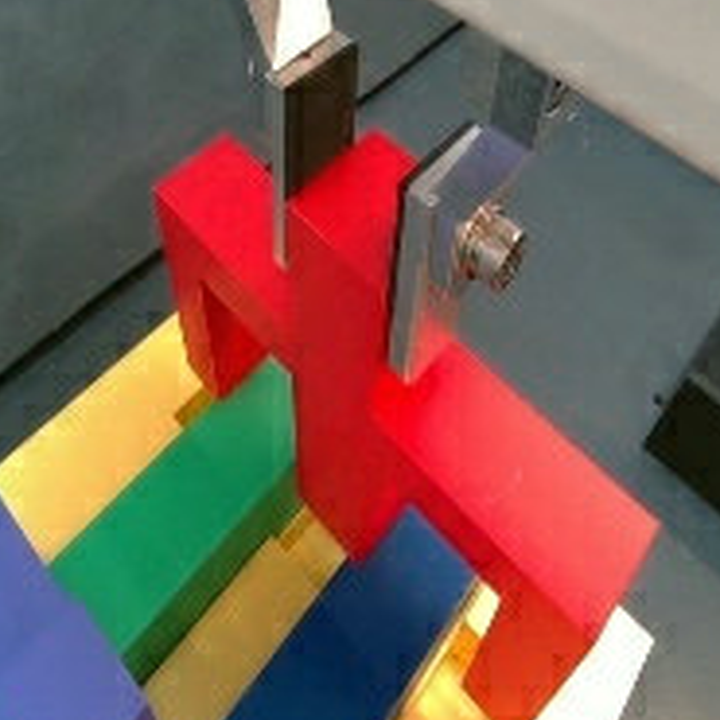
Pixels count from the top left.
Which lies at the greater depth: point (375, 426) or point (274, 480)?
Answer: Point (274, 480), it's more distant.
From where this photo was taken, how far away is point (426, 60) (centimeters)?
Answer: Estimated at 53 cm.
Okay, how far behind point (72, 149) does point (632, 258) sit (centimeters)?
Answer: Close to 9 cm.
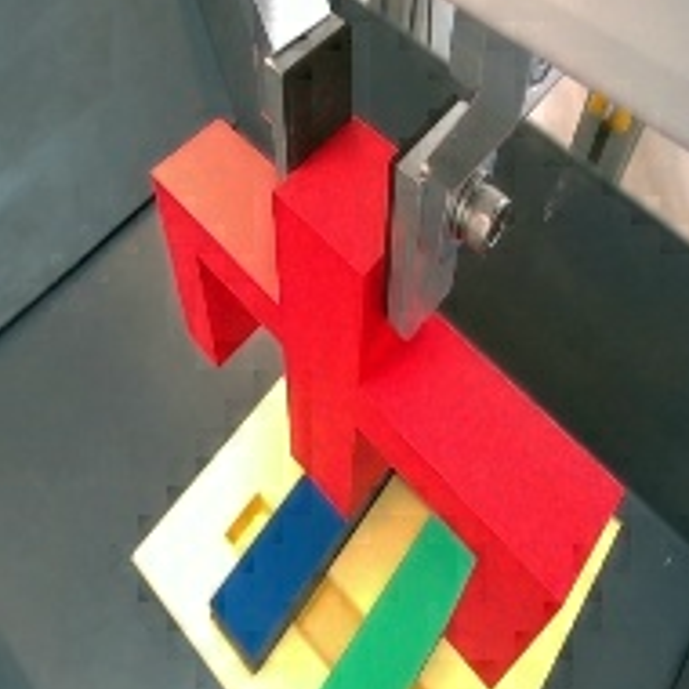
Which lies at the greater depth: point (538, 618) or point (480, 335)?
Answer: Point (480, 335), it's more distant.
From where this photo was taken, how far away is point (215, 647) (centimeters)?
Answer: Estimated at 33 cm.
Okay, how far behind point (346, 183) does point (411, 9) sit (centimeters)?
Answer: Close to 45 cm.
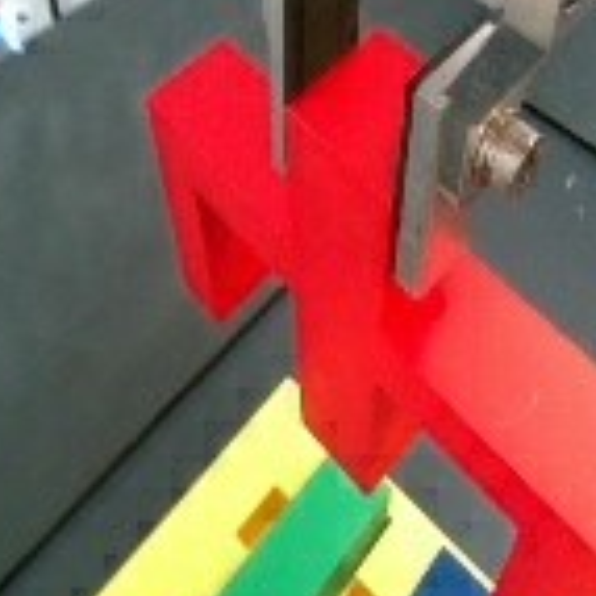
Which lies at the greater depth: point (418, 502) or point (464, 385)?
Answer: Point (418, 502), it's more distant.
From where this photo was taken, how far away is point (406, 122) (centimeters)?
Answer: Estimated at 12 cm.
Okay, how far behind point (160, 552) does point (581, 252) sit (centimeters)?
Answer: Close to 17 cm.
